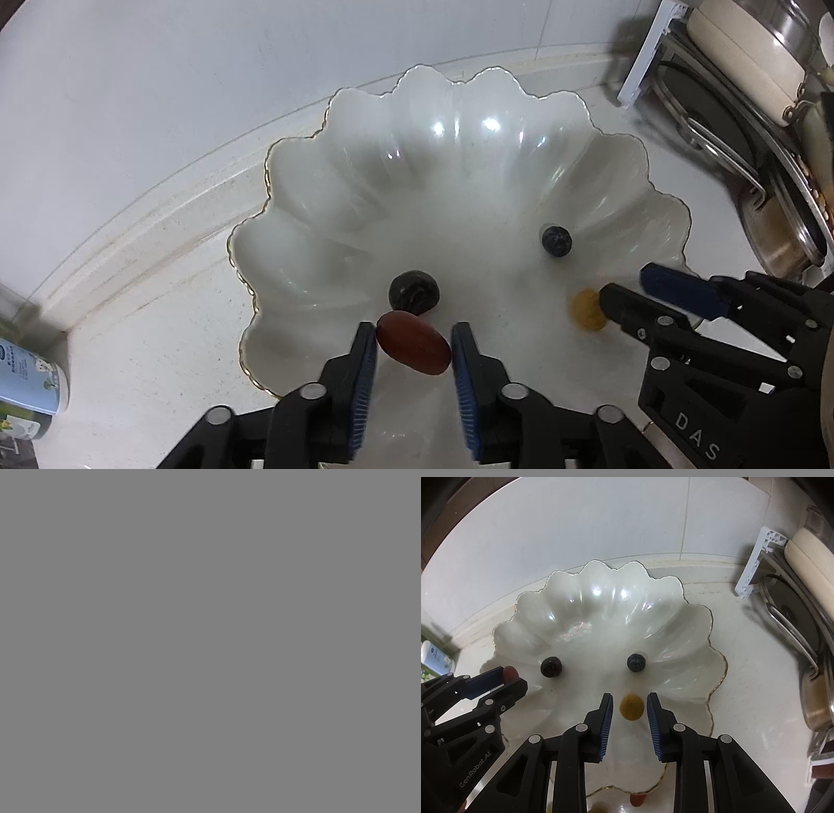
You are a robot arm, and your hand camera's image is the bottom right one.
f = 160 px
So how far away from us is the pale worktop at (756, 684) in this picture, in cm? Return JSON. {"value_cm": 18.5}
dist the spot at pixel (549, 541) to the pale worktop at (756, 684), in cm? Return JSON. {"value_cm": 37.5}
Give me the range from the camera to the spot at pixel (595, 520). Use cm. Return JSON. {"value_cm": 15.8}
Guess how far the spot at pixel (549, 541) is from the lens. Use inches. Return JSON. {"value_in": 6.6}
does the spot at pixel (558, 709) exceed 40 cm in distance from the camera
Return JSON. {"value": false}
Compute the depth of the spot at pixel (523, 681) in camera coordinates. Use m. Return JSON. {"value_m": 0.122}
